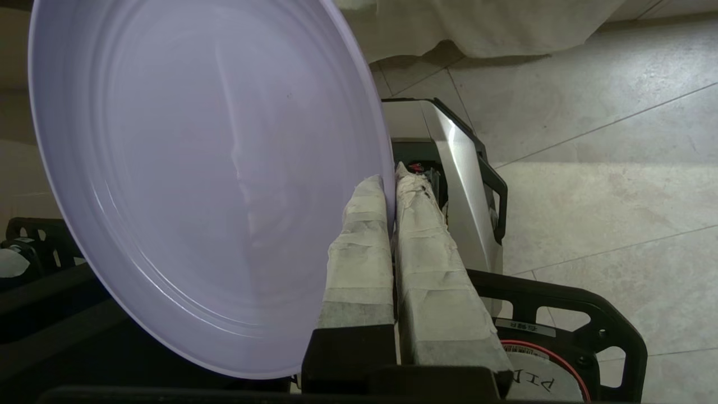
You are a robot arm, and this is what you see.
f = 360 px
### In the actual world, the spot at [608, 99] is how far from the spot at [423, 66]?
Approximately 0.483 m.

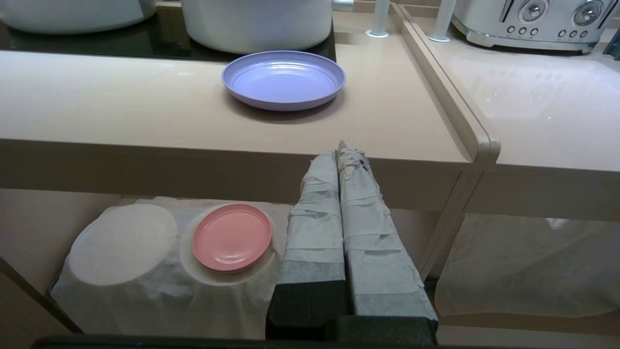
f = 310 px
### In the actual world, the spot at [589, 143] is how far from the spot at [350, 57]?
Approximately 0.410 m.

